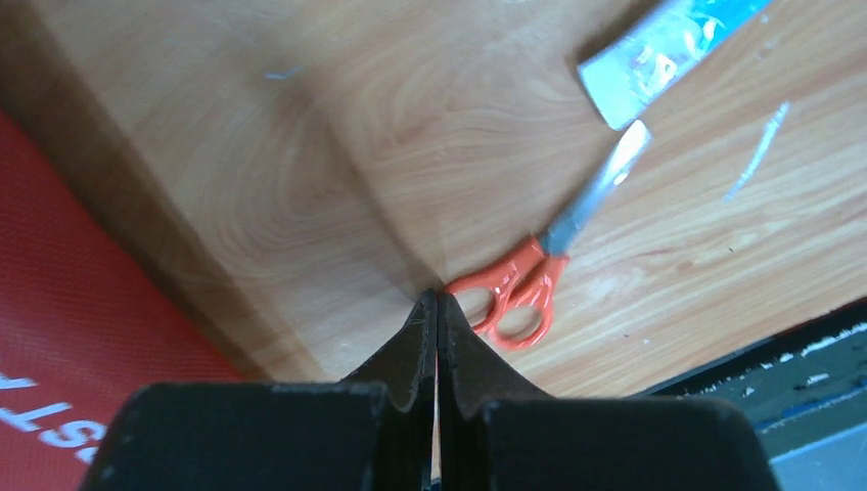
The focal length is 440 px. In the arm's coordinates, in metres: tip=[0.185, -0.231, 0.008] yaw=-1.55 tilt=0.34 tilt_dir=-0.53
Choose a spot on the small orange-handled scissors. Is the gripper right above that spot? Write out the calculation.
Small orange-handled scissors: pixel (518, 278)
Going straight down, the gripper lands at: (436, 298)
Error right in the image ≈ 0.028 m
Error up in the image ≈ 0.005 m
Image right, in the arm's axes = (cos(yaw), sin(yaw)) = (cos(-1.55), sin(-1.55)) = (0.021, -1.000)
Image up, in the arm's axes = (-sin(yaw), cos(yaw)) = (1.000, 0.021)
Move = error right × image right + error up × image up = 0.028 × (0.021, -1.000) + 0.005 × (1.000, 0.021) = (0.006, -0.028) m
New position = tip + move = (0.185, -0.231) + (0.006, -0.028) = (0.191, -0.259) m
Length of the move = √(0.006² + (-0.028)²) = 0.029 m
Lined up (within 0.02 m)? 0.029 ≥ 0.02, so no
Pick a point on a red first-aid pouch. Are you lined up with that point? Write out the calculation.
Red first-aid pouch: pixel (97, 338)
Going straight down, the gripper lands at: (436, 298)
Error right in the image ≈ -0.079 m
Error up in the image ≈ 0.031 m (as if seen from straight overhead; perspective puts the point's pixel below the landing spot)
Image right, in the arm's axes = (cos(yaw), sin(yaw)) = (cos(-1.55), sin(-1.55)) = (0.021, -1.000)
Image up, in the arm's axes = (-sin(yaw), cos(yaw)) = (1.000, 0.021)
Move = error right × image right + error up × image up = -0.079 × (0.021, -1.000) + 0.031 × (1.000, 0.021) = (0.029, 0.080) m
New position = tip + move = (0.185, -0.231) + (0.029, 0.080) = (0.214, -0.151) m
Length of the move = √(0.029² + 0.080²) = 0.085 m
Lined up (within 0.02 m)? 0.085 ≥ 0.02, so no
